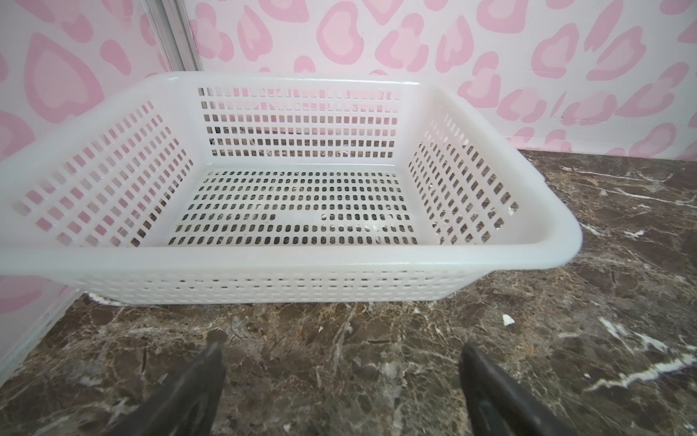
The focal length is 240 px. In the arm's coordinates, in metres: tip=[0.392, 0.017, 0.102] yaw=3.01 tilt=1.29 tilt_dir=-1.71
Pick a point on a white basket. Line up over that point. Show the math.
White basket: at (277, 189)
Spot straight below the gripper: (332, 416)
Gap right in the image ≈ -0.073 m
Gap up in the image ≈ 0.214 m
Image right, in the arm's axes = (cos(yaw), sin(yaw)) = (cos(3.01), sin(3.01)) = (-0.991, 0.131)
Image up, in the arm's axes = (-sin(yaw), cos(yaw)) = (-0.131, -0.991)
Move = gap right × image right + gap up × image up = -0.073 × (-0.991, 0.131) + 0.214 × (-0.131, -0.991) = (0.044, -0.222) m
Target = tip + move = (0.392, 0.017) + (0.044, -0.222) = (0.436, -0.205) m
Distance to move = √(0.044² + (-0.222)²) = 0.226 m
Lined up before moving (within 0.02 m)? 0.226 ≥ 0.02, so no
